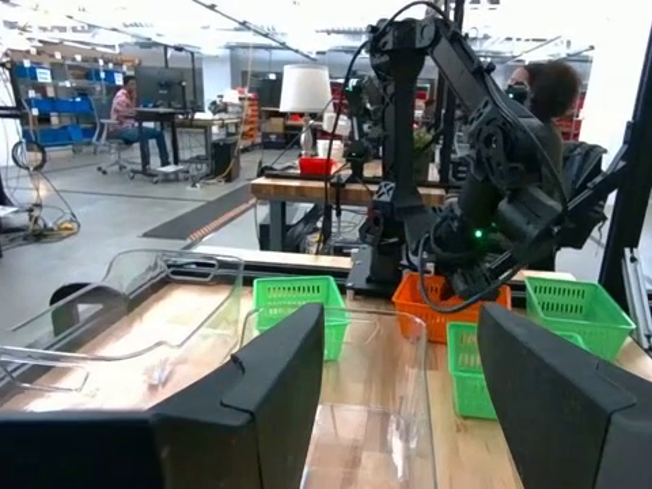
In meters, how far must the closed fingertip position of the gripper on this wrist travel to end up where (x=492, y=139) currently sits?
0.446

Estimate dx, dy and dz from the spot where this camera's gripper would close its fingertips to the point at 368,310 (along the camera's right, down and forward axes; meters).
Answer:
(0.047, 0.082, 0.572)

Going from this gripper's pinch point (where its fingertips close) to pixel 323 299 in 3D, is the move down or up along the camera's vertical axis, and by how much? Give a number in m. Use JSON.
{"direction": "down", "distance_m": 0.059}

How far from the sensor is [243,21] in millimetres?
4832

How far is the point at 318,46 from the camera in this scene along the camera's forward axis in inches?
189.75

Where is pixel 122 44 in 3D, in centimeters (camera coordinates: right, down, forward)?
(-228.9, -227.4, 521.5)

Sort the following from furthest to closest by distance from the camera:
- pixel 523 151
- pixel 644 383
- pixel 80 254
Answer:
pixel 80 254
pixel 523 151
pixel 644 383

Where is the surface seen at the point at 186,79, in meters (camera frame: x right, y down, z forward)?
(-1.605, -1.920, 5.290)

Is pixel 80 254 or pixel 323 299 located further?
pixel 80 254

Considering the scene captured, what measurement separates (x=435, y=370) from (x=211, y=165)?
17.692ft

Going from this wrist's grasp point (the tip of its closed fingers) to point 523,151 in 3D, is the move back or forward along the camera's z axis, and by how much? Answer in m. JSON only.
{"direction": "forward", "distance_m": 0.356}

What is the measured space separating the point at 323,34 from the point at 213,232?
8.361 feet

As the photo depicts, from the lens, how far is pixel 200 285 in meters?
0.782

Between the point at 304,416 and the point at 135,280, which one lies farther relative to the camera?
the point at 135,280

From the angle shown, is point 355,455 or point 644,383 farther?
point 355,455

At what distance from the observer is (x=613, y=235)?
25.40 inches

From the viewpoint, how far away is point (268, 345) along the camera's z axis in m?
0.081

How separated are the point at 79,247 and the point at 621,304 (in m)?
3.753

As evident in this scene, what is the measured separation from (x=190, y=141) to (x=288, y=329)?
20.533ft

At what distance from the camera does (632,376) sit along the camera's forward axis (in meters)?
0.064

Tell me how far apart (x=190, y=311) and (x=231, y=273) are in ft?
0.420

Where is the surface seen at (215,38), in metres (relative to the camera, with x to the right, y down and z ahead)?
(-1.221, -2.295, 5.038)

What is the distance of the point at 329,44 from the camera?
4795 mm

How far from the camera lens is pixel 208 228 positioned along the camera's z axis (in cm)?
396.2

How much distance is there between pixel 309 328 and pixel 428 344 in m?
0.534

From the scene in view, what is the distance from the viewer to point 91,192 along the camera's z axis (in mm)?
5131

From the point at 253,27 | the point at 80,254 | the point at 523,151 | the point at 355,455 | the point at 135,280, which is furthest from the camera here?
the point at 253,27
